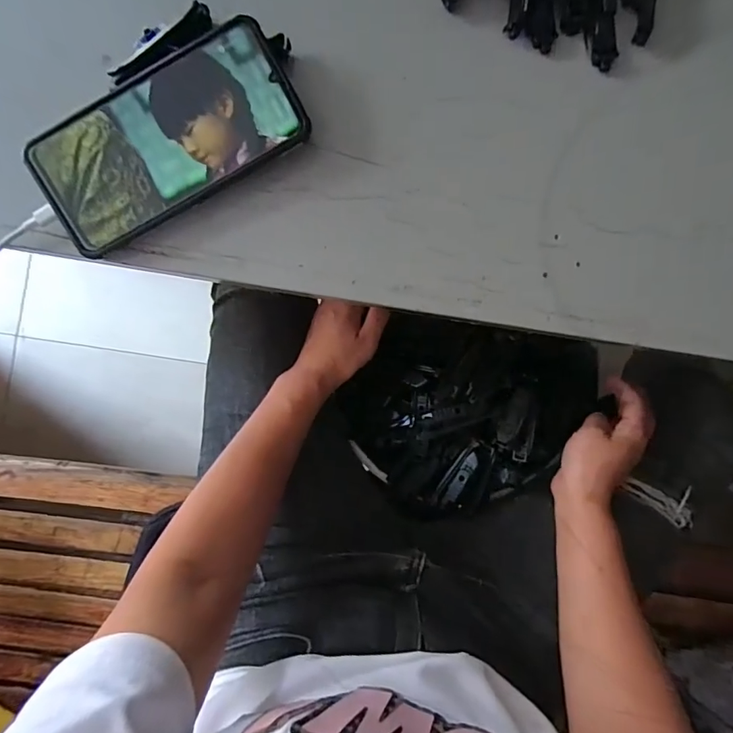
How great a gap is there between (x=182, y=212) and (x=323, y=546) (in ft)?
1.11

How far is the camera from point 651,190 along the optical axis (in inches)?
12.38

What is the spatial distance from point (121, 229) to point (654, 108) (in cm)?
36.0

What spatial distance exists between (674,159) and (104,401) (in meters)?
0.88

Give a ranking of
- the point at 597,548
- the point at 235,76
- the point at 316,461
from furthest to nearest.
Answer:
the point at 316,461 → the point at 597,548 → the point at 235,76

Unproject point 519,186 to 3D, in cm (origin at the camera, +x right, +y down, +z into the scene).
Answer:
(10.2, -12.0, 31.3)

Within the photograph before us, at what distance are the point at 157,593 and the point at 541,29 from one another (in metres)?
0.43

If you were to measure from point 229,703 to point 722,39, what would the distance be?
55.7 cm

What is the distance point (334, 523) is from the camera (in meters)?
0.48

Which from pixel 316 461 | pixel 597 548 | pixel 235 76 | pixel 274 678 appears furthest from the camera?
pixel 316 461

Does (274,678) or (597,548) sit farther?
(597,548)

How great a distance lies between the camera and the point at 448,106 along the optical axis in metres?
0.31

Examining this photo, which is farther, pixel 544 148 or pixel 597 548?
pixel 597 548

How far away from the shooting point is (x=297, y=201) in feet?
1.01

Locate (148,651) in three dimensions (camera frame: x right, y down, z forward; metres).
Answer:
(-0.110, 0.144, 0.235)

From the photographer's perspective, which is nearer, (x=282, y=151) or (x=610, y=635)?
(x=282, y=151)

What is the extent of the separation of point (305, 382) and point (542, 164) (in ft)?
0.80

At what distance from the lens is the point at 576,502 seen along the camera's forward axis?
397 millimetres

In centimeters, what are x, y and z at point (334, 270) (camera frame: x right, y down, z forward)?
(-2.2, -6.4, 31.4)

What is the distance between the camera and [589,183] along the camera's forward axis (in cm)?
31.4

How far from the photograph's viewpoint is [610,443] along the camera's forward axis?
0.41 metres

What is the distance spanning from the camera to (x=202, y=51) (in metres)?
0.29

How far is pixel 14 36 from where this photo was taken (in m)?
0.44
